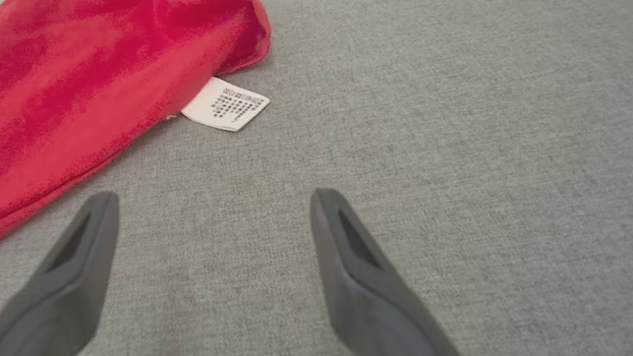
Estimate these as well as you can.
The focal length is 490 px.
What's the distance from my viewpoint to the spot at pixel 477,179?
Approximately 17.3 centimeters
Estimate the distance between the camera and the spot at pixel 390,227.
Approximately 16.0 centimeters
What depth does the camera see the spot at pixel 71,255 at?
Approximately 8.3 centimeters
what's the real distance the spot at pixel 390,227 to the spot at pixel 431,25
Approximately 13.3 centimeters
Where along the depth axis is the spot at pixel 21,32, counting from the camera?
Approximately 18.8 centimeters
Which has more distance from the camera: the spot at pixel 431,25 or the spot at pixel 224,103?
The spot at pixel 431,25
the depth at the spot at pixel 585,145?
Approximately 18.3 centimeters
